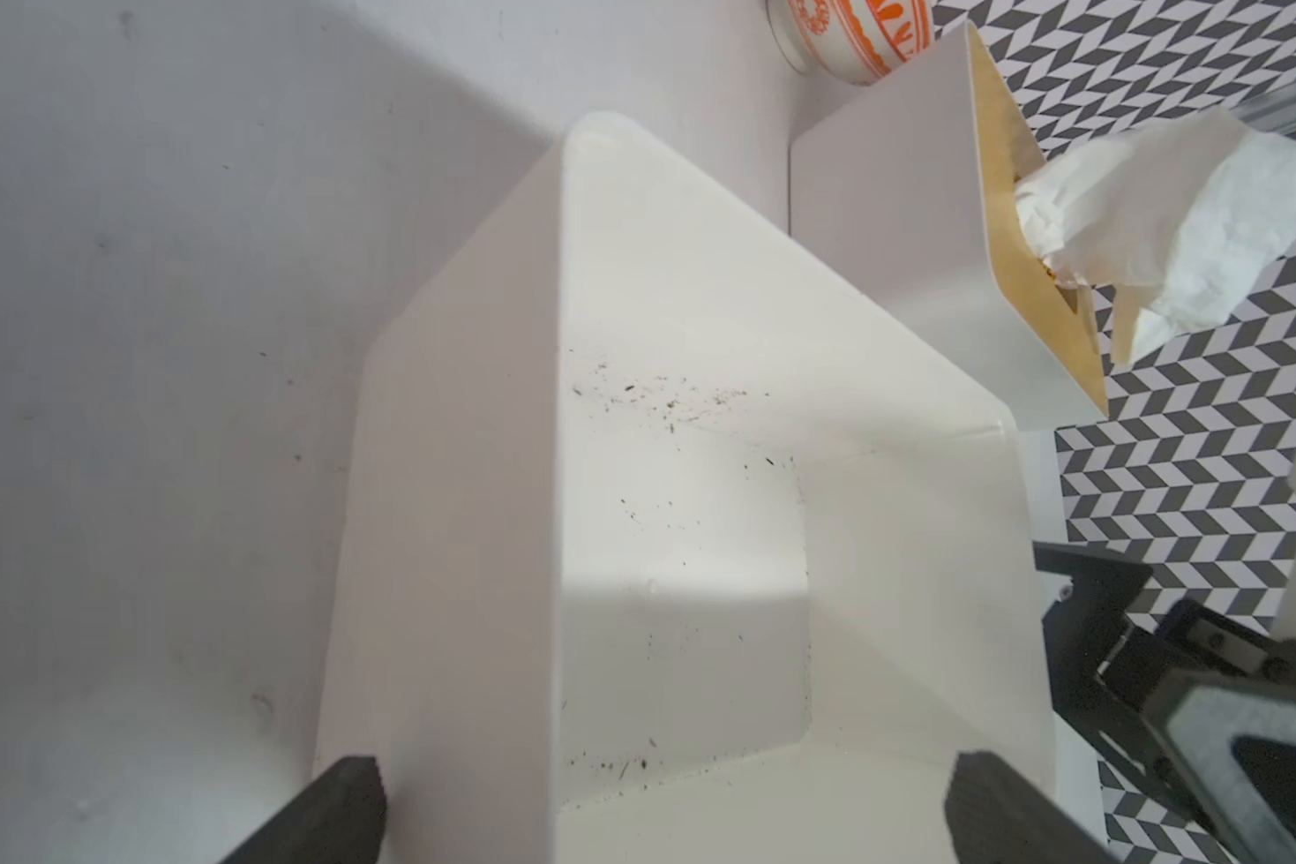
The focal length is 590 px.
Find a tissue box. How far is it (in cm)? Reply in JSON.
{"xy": [902, 172], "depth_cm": 27.4}
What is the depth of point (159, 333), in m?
0.131
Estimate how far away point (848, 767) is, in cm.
24.3
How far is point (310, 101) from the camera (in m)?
0.161
